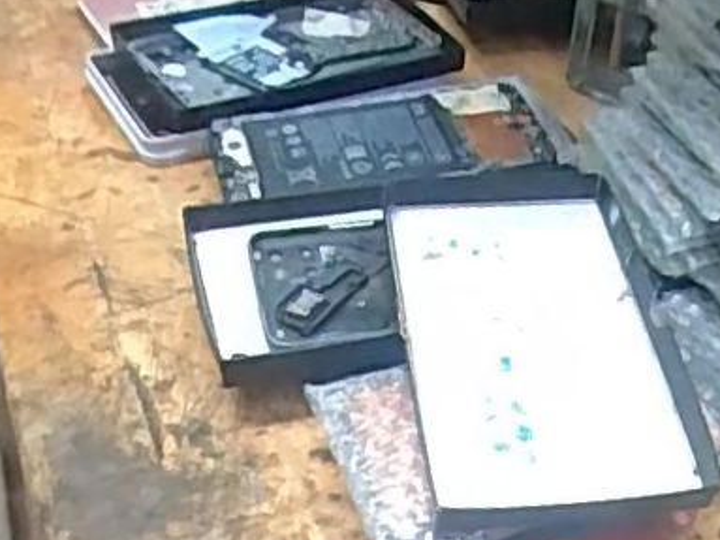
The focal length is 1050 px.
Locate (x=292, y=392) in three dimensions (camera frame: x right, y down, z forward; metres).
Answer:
(-0.026, 0.050, 0.431)

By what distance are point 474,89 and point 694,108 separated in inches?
5.64

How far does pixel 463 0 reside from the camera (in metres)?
0.67

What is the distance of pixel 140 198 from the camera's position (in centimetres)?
55.1

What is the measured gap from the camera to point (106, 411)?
1.428 ft

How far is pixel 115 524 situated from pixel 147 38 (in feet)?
0.98

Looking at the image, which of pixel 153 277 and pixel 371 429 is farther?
pixel 153 277

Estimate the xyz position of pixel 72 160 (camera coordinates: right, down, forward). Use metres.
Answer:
(-0.142, -0.054, 0.569)

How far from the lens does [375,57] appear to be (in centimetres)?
61.0

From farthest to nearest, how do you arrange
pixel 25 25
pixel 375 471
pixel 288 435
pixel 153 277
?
pixel 25 25 > pixel 153 277 > pixel 288 435 > pixel 375 471

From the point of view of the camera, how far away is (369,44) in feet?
2.06

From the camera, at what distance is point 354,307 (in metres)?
0.45

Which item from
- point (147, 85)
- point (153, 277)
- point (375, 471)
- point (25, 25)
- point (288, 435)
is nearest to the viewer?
point (375, 471)

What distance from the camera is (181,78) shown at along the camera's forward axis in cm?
59.2

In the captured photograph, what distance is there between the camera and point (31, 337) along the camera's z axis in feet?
1.54

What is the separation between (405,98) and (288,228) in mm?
124

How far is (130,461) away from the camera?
41.5cm

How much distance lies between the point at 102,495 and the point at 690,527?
0.22 m

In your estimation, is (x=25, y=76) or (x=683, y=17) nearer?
(x=683, y=17)

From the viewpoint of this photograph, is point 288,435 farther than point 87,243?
No

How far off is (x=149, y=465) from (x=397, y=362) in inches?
4.01

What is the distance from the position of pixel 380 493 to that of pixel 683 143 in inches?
8.10

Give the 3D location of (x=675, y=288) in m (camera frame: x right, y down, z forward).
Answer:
(0.141, 0.008, 0.453)
